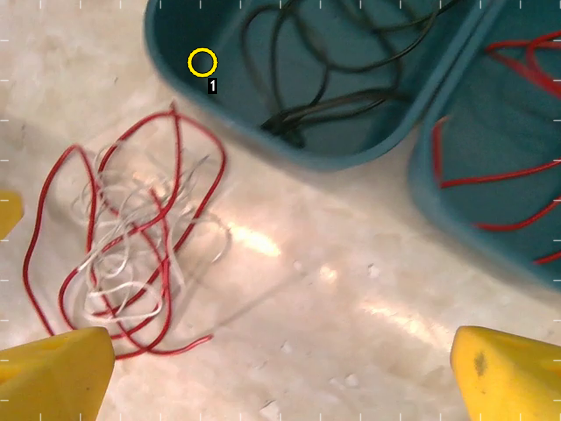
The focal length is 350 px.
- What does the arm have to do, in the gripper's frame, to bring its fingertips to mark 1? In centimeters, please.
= 5.7 left, 6.4 up, 20.2 forward
